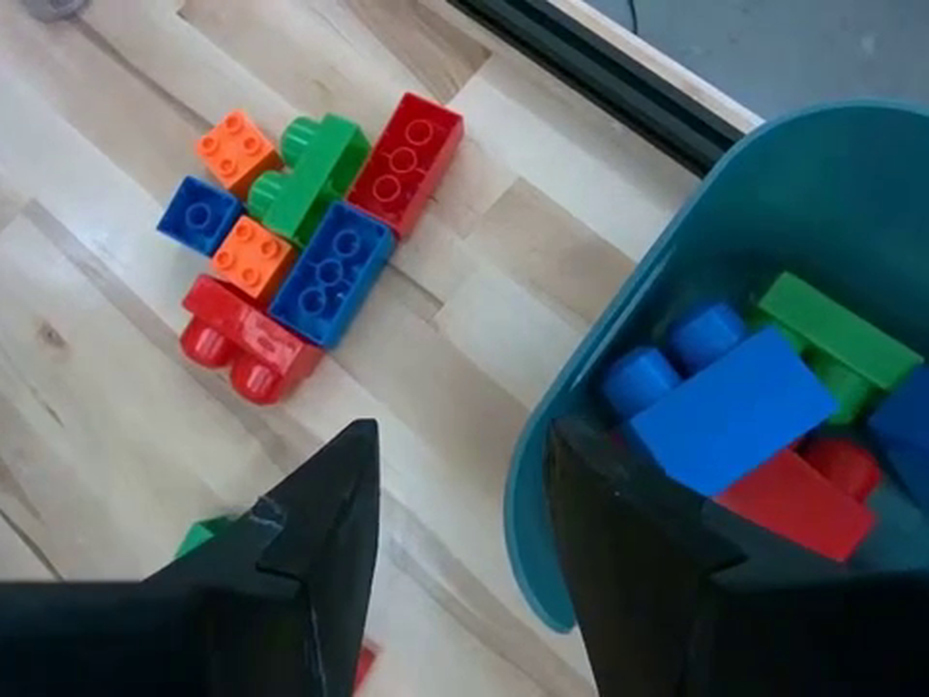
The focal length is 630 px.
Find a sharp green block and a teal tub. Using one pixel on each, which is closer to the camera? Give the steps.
Sharp green block: at (837, 332), depth ≈ 25.1 cm
Teal tub: at (868, 196), depth ≈ 21.0 cm
Comparison: 21.0 < 25.1
Answer: teal tub
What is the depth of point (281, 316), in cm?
29.9
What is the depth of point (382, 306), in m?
0.316
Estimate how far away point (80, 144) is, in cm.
35.4
